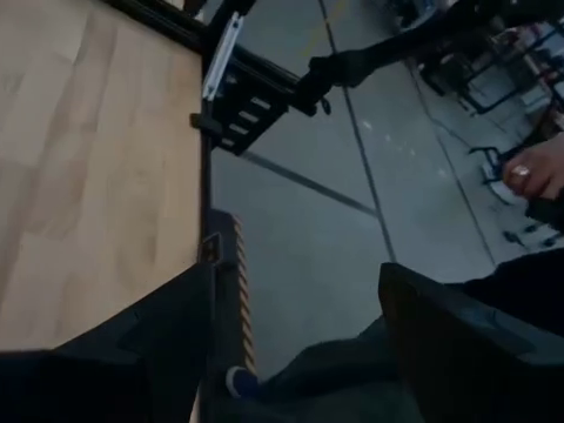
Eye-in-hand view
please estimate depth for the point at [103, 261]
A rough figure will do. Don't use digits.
Forty-one centimetres.
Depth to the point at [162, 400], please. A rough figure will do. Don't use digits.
Seven centimetres.
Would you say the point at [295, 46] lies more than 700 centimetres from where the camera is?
Nope.
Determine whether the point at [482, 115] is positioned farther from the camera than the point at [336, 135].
Yep.
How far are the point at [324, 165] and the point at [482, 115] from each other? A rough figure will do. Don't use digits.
Three hundred seventy-five centimetres.
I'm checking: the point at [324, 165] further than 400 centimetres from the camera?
Nope.
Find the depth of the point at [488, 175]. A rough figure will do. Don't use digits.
Four hundred ninety-four centimetres.
